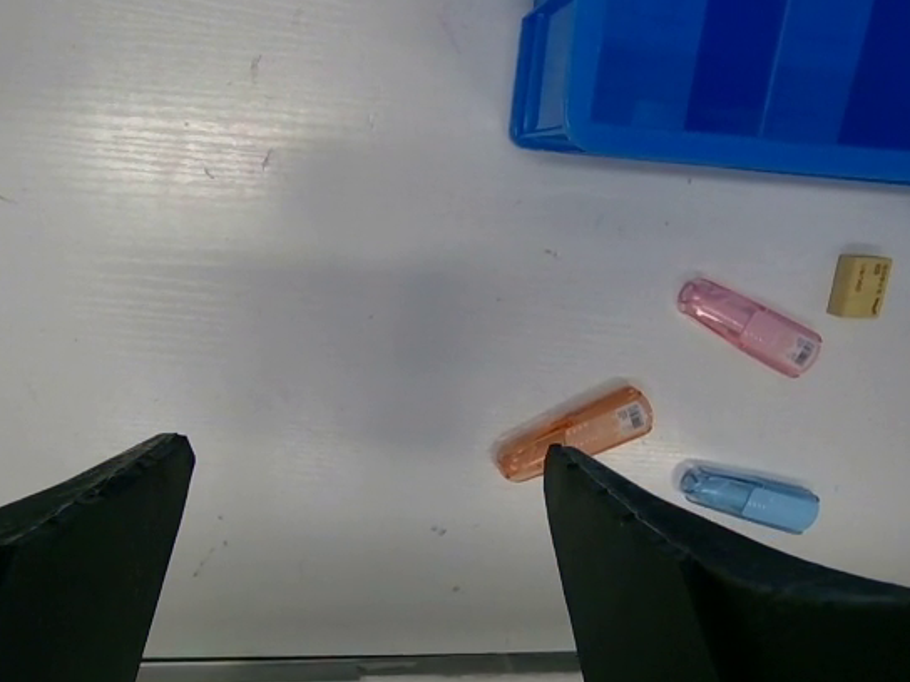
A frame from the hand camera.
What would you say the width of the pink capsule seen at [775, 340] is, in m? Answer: roughly 0.024 m
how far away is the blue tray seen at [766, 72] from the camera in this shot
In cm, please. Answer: roughly 30.7 cm
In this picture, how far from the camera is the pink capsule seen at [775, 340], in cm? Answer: roughly 34.2 cm
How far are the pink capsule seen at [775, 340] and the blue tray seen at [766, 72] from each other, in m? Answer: roughly 0.132 m
